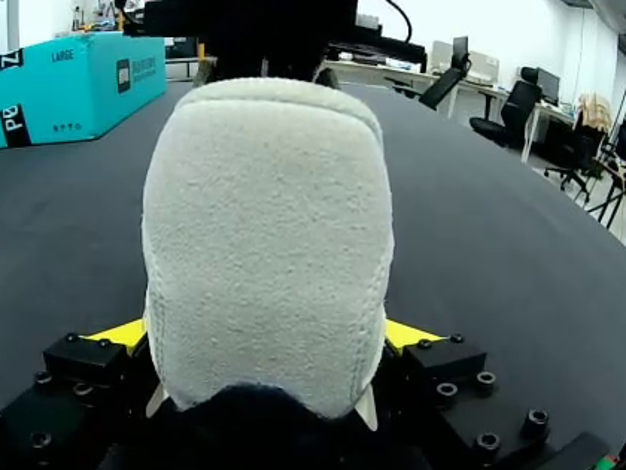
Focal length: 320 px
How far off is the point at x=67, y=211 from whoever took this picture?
approx. 8.1 inches
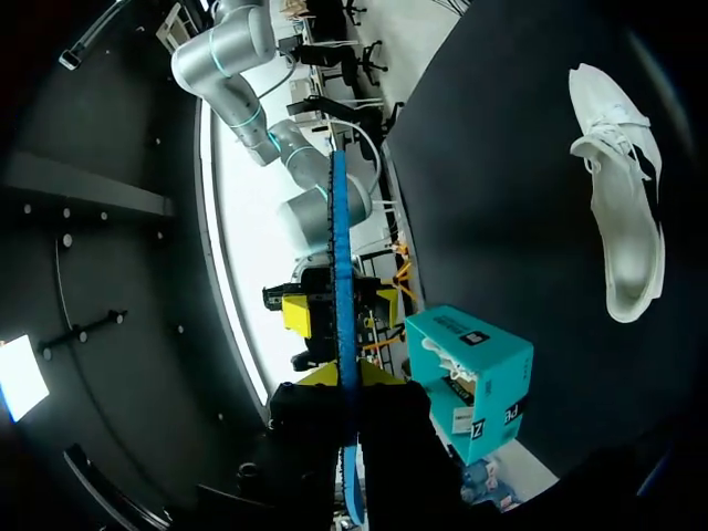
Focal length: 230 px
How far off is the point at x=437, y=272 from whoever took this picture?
approx. 29.6 inches
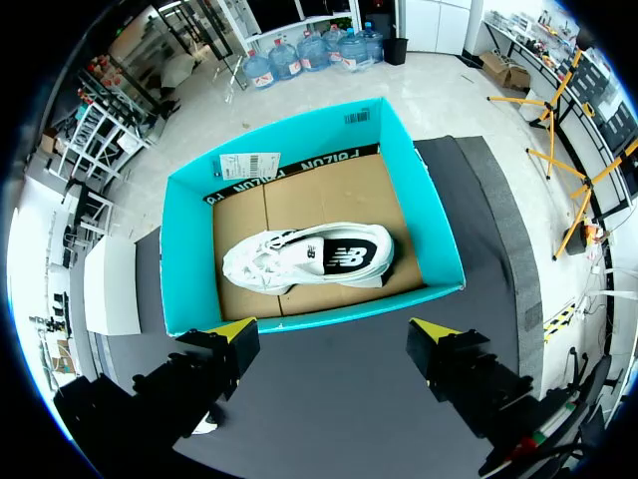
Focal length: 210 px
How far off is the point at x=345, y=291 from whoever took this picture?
approx. 13.7 inches
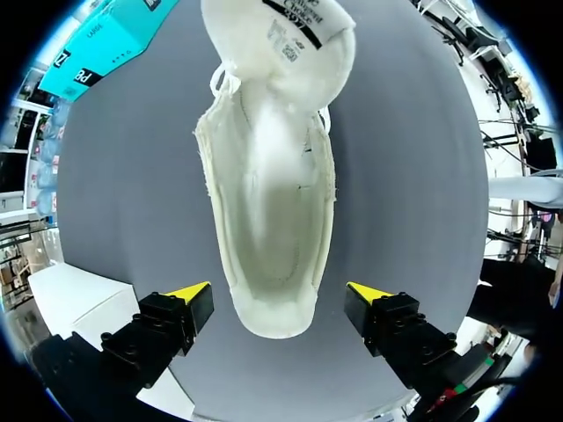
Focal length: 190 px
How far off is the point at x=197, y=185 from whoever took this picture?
approx. 7.5 inches
